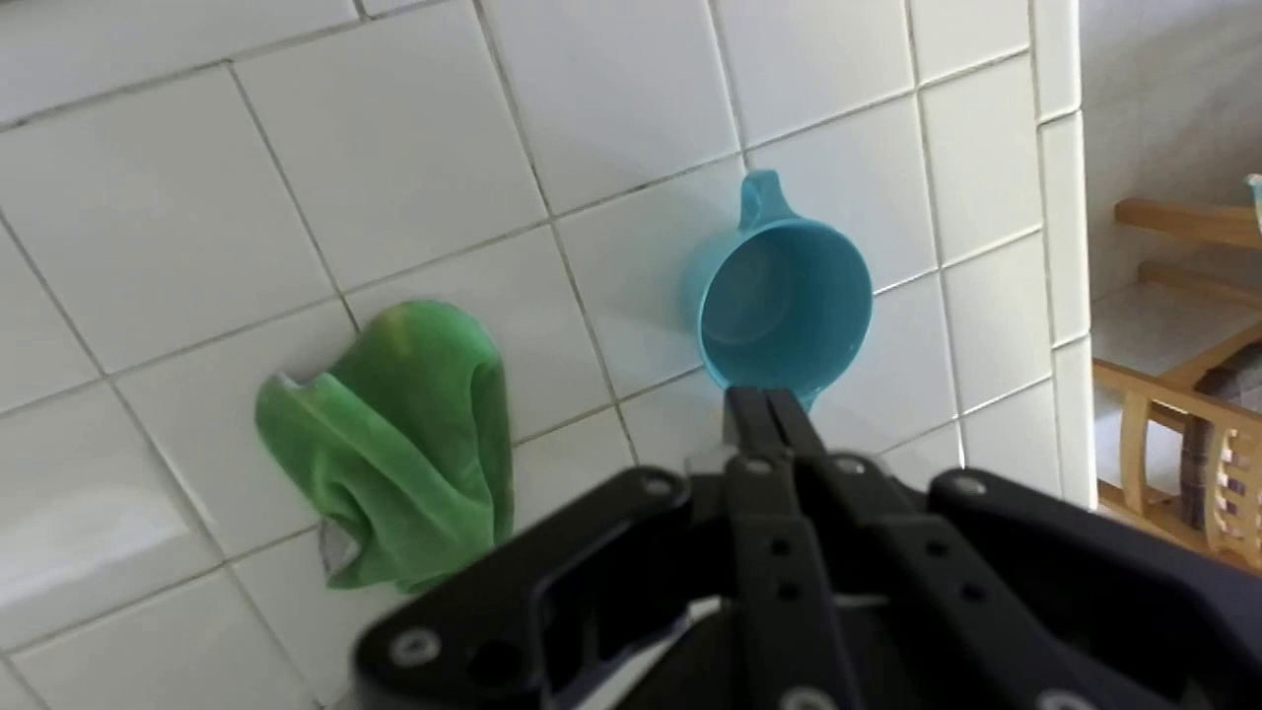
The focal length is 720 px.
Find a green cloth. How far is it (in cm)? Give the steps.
Position in the image: (387, 435)
Endpoints: (306, 495), (506, 403)
Apparent span = √((506 - 306)² + (495 - 403)²) = 220 px
Actual span ≈ 11.2 cm
Depth = focal length · actual span / apparent span = 720 · 11.2 / 220 = 36.7 cm
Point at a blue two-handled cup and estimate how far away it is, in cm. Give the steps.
Position in the image: (777, 282)
Endpoints: (707, 369), (836, 230)
Apparent span = √((836 - 707)² + (369 - 230)²) = 190 px
Actual span ≈ 10.3 cm
Depth = focal length · actual span / apparent span = 720 · 10.3 / 190 = 39.0 cm
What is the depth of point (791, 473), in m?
0.125
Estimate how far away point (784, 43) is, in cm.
38.0
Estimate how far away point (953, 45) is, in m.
0.409
